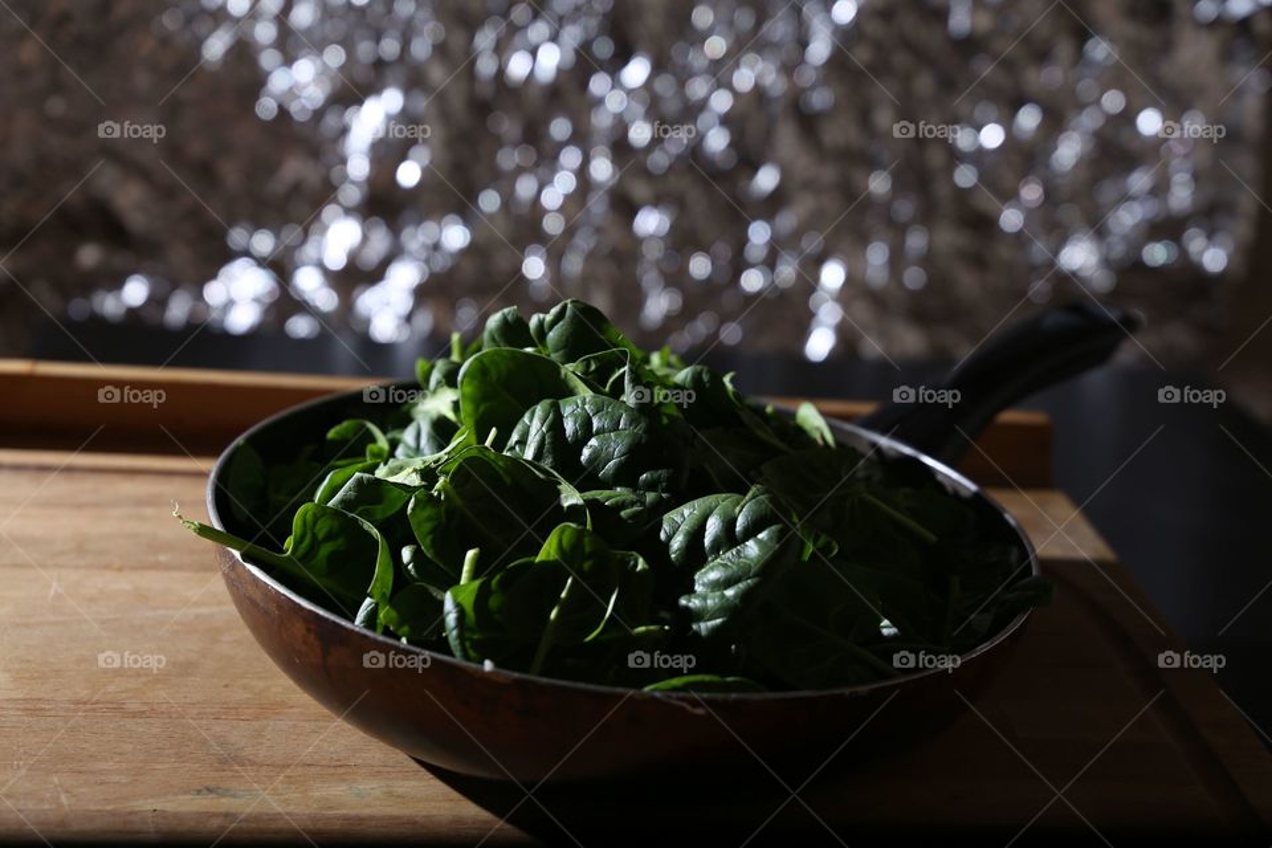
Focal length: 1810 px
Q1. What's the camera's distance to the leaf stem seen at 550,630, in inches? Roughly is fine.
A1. approximately 20in

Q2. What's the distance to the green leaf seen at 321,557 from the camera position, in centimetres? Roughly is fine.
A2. approximately 52cm

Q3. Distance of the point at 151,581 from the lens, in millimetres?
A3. approximately 656mm

